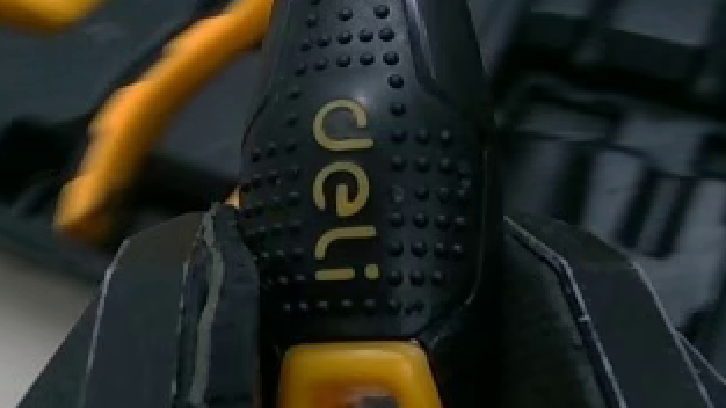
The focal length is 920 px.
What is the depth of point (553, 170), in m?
0.188
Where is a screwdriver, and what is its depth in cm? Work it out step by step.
Location: (367, 158)
Edge pixels: (244, 136), (490, 136)
Size in pixels = 490 - 244 = 246 px
Actual size ≈ 2.3 cm
Distance = focal length * actual size / size in pixels = 920 * 2.3 / 246 = 8.6 cm
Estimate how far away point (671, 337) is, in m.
0.067
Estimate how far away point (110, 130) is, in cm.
19.4
